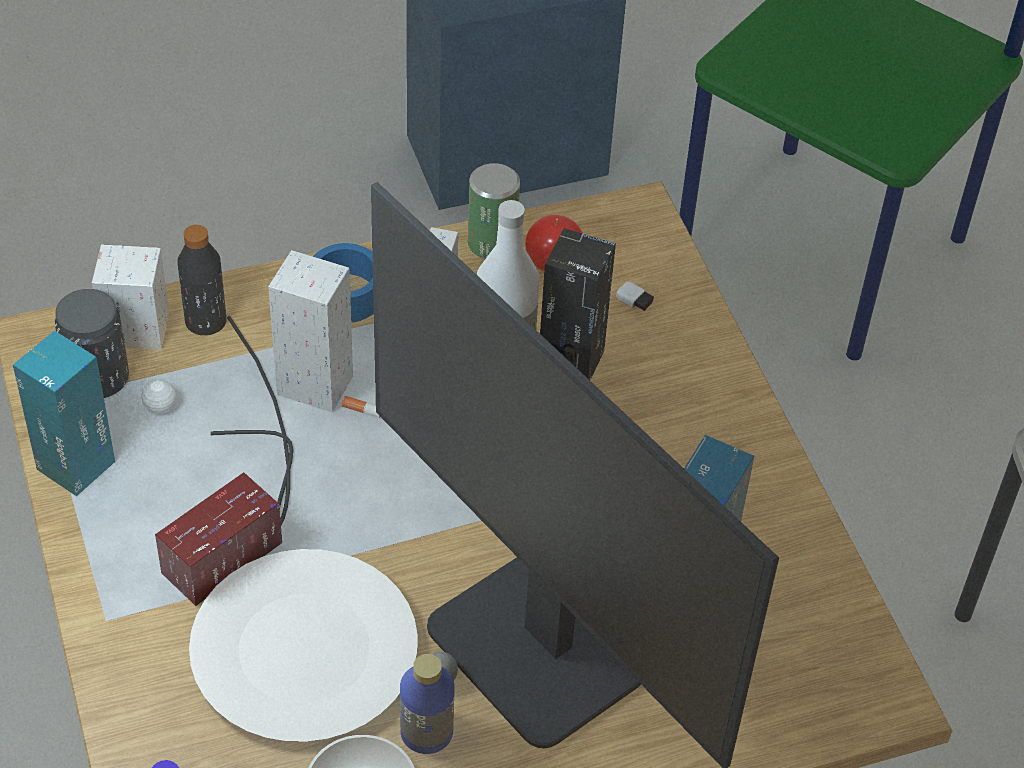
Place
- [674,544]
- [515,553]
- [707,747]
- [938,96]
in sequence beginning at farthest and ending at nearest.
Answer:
[938,96] → [515,553] → [707,747] → [674,544]

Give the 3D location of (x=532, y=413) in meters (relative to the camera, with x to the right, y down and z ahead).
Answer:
(0.020, 0.029, 2.039)

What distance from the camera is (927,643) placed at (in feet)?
10.798

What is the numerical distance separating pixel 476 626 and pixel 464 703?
0.320 feet

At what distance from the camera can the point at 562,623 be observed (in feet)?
7.435

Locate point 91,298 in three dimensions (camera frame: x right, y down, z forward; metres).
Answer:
(-0.512, -0.104, 2.485)

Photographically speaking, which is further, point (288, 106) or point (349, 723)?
point (288, 106)

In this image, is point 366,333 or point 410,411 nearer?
point 410,411

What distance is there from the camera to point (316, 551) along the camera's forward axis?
239.2cm

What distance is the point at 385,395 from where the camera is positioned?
2.317m

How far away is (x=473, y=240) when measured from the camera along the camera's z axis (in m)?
2.713

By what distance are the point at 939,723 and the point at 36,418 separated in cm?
109.2

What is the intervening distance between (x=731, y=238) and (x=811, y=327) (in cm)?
25.8

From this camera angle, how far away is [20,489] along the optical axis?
3.423 m

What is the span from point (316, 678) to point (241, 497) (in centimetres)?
23.0

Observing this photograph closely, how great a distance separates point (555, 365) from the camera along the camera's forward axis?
1950 millimetres

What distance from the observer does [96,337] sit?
2.465 meters
